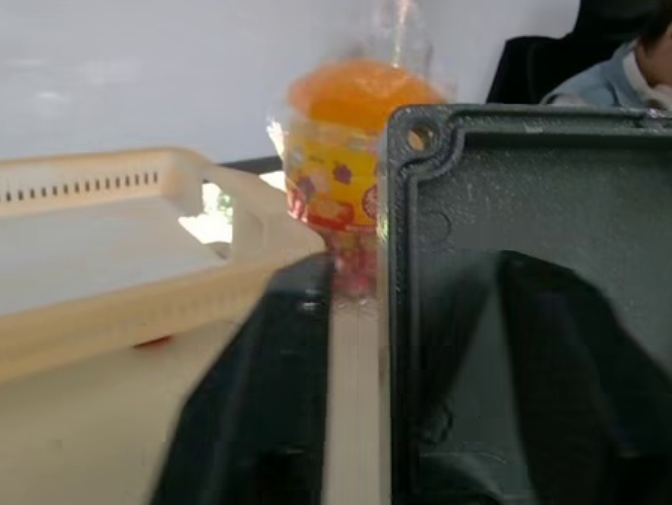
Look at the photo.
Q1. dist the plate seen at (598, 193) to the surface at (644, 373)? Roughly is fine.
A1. About 49 millimetres

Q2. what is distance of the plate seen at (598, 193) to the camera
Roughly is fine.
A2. About 105 millimetres

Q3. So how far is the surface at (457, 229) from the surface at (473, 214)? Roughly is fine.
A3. About 4 millimetres

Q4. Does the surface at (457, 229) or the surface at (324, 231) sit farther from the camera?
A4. The surface at (324, 231)

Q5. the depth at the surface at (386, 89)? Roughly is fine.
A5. About 481 millimetres

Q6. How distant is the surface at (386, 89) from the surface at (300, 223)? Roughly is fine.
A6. About 131 millimetres

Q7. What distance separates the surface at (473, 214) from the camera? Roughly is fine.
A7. About 101 millimetres

